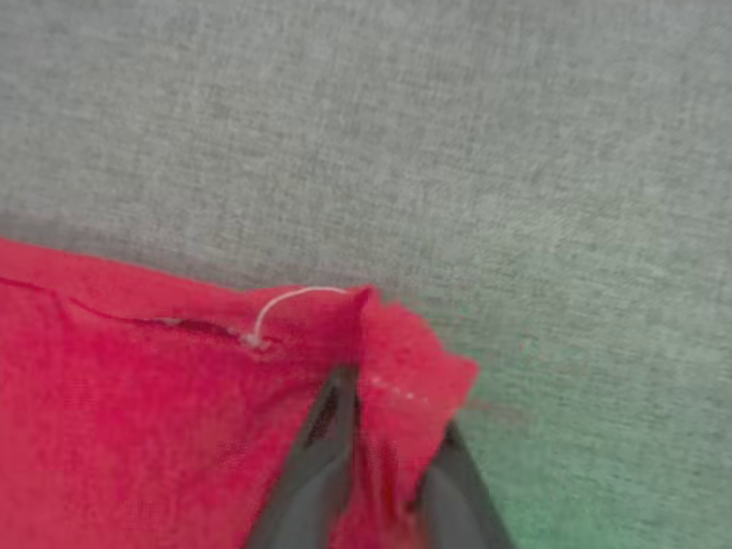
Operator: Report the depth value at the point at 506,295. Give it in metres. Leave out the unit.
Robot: 0.097
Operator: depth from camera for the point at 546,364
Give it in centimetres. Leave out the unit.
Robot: 9.6
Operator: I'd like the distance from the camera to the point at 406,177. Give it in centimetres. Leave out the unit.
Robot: 9.9
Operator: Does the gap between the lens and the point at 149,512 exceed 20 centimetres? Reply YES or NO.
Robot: NO
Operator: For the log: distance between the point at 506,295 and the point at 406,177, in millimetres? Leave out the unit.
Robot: 32
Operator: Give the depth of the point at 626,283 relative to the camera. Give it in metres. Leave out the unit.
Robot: 0.097
